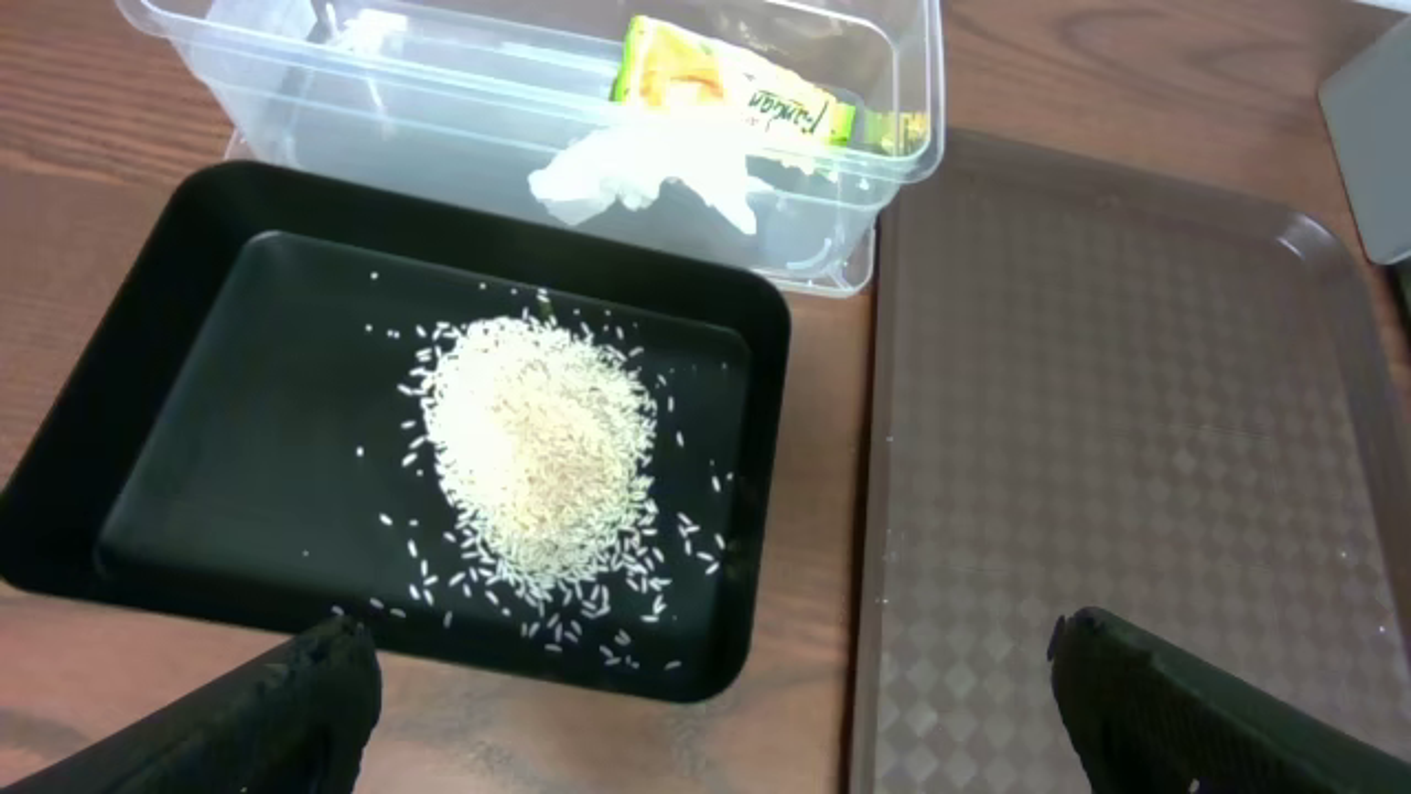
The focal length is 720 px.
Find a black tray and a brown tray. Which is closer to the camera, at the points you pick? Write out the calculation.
Black tray: pixel (192, 499), depth ≈ 29.3 cm
Brown tray: pixel (1138, 437), depth ≈ 37.5 cm
Compare the depths: 29.3 < 37.5
Closer to the camera: black tray
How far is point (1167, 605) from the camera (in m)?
0.34
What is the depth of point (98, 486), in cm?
28.2
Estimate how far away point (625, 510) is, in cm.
31.8
